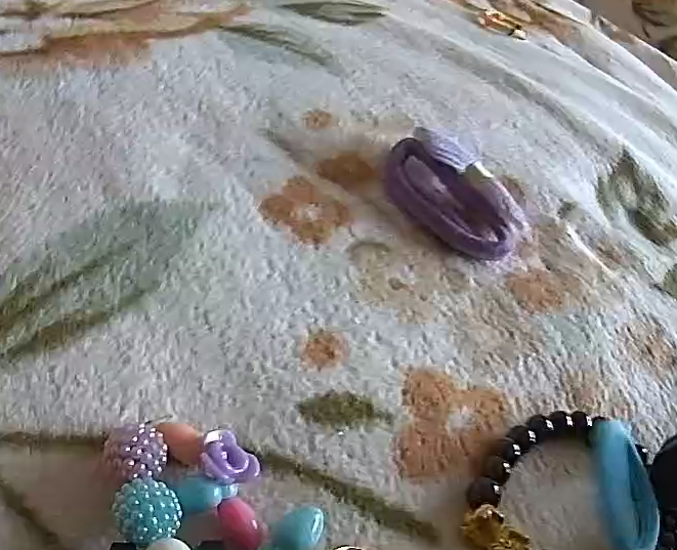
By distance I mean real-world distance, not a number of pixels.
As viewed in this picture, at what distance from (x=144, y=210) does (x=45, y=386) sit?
0.061 metres

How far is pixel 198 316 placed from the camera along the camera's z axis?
0.502 feet

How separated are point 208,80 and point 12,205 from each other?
0.088m

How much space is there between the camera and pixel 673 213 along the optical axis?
0.866 ft

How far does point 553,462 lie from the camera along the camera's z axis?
0.157 m

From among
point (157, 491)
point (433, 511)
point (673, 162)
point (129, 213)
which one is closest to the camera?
point (157, 491)

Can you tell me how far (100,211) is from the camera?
166 mm

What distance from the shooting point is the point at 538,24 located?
0.376m

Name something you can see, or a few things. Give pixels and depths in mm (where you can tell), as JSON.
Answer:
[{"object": "blanket", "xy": [158, 214], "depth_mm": 171}, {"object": "beaded bracelet", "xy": [158, 511]}]

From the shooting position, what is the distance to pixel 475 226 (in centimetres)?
20.1

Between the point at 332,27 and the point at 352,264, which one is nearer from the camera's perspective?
the point at 352,264

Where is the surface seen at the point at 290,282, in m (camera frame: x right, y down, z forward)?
(-0.013, 0.002, 0.169)

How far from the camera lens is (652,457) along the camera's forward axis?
0.168 metres

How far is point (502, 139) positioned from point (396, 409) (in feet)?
0.457

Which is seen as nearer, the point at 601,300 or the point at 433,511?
the point at 433,511

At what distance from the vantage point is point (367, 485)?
0.450 ft

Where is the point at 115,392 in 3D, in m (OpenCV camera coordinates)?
(-0.049, 0.026, 0.133)
